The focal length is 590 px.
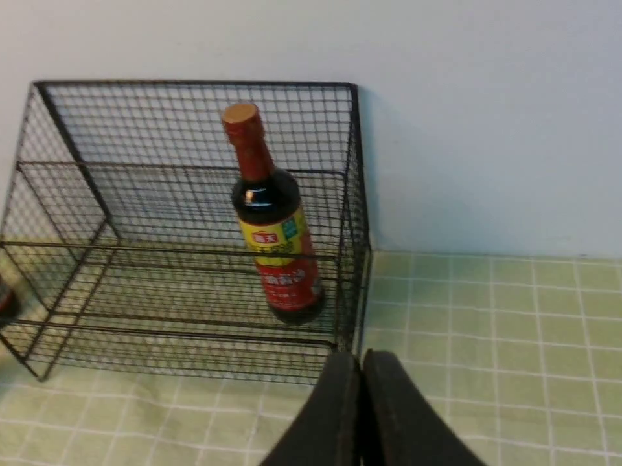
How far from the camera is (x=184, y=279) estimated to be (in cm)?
77.1

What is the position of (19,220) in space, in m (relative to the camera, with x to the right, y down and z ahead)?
(-0.410, -0.017, 0.855)

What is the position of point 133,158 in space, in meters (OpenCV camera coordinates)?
(-0.213, -0.090, 0.724)

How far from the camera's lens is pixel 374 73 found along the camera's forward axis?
0.577 m

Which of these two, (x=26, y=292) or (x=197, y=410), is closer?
(x=197, y=410)

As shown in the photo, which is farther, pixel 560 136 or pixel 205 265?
pixel 205 265

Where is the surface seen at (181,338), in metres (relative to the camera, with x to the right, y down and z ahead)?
(-0.152, 0.124, 0.700)

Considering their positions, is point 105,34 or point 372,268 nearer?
point 105,34

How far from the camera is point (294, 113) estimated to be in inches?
24.87

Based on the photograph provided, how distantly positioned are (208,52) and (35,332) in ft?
1.364

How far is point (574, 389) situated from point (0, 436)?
1.979 ft

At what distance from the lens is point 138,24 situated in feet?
1.932

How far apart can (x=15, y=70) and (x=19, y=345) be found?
0.321 metres

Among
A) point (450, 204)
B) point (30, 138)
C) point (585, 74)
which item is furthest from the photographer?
point (30, 138)

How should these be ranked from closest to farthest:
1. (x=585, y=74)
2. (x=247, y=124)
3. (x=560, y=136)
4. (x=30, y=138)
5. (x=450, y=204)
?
(x=247, y=124), (x=585, y=74), (x=560, y=136), (x=450, y=204), (x=30, y=138)

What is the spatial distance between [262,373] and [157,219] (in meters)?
0.273

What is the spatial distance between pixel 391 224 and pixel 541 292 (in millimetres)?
194

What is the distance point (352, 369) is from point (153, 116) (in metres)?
0.618

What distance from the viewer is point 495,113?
1.905ft

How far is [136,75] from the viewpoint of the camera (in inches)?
24.98

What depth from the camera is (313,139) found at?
25.63 inches

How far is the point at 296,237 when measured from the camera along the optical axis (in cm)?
55.8

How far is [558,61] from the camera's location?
1.735ft
